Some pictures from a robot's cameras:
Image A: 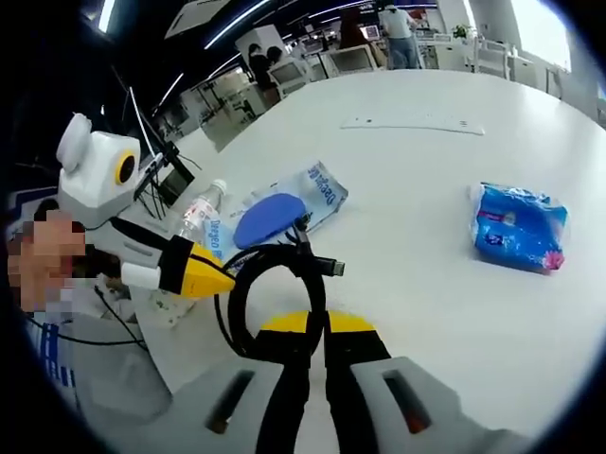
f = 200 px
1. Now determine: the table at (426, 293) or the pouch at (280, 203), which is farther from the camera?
the pouch
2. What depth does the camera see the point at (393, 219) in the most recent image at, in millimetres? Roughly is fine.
207 millimetres
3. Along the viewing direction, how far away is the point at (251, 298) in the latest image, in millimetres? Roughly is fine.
209 millimetres
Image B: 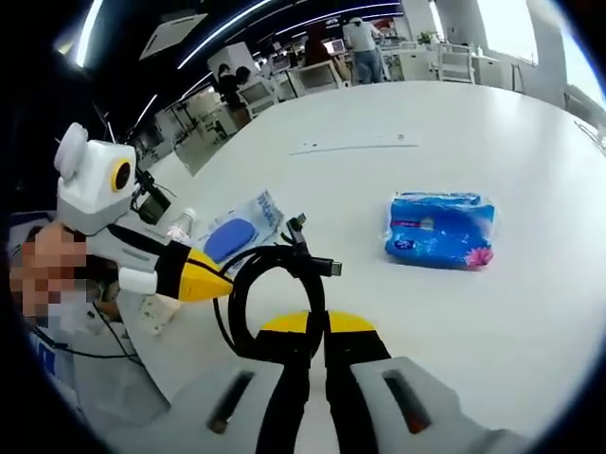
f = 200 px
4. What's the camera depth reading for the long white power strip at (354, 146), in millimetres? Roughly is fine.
387 millimetres
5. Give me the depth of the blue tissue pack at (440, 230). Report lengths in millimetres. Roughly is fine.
197 millimetres
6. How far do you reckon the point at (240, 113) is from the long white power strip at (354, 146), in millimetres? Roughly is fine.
3386 millimetres
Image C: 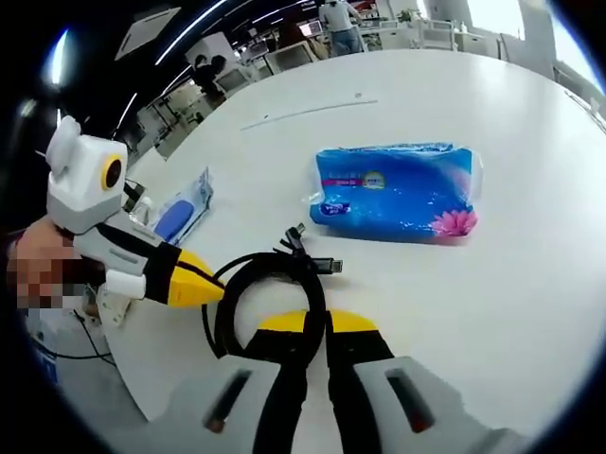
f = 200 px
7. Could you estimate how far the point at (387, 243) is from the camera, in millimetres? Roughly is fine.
139 millimetres
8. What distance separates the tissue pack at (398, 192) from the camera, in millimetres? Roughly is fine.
151 millimetres
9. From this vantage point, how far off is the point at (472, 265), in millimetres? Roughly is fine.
104 millimetres
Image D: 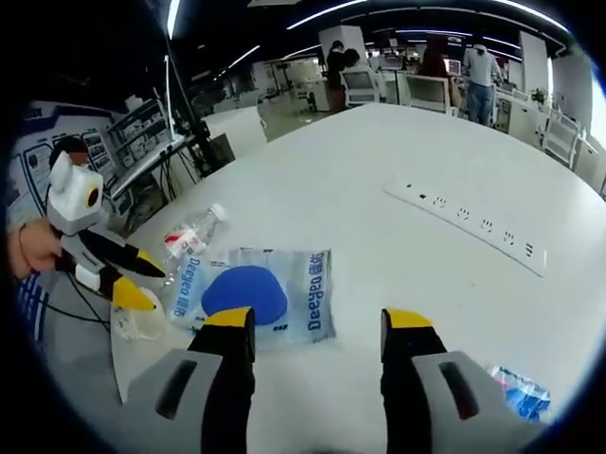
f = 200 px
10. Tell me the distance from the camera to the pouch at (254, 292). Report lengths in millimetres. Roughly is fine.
207 millimetres
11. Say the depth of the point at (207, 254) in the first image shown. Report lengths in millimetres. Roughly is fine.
160 millimetres
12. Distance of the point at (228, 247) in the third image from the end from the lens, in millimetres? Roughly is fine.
303 millimetres
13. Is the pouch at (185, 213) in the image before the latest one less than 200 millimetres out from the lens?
no
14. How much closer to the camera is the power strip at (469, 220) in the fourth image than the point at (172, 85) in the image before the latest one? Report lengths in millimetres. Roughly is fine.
2870 millimetres
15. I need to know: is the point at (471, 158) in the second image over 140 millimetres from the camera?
yes
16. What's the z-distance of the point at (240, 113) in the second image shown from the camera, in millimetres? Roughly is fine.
2960 millimetres
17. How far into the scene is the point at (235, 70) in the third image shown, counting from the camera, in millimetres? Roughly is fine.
1870 millimetres
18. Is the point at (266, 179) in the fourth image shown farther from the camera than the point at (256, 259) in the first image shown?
yes
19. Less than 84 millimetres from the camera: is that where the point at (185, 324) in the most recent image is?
no
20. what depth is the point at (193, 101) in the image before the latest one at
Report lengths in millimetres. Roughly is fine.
3222 millimetres
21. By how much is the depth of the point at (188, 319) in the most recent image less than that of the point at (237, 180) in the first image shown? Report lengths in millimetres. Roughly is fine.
218 millimetres
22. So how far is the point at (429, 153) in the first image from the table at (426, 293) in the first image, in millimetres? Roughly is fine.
207 millimetres
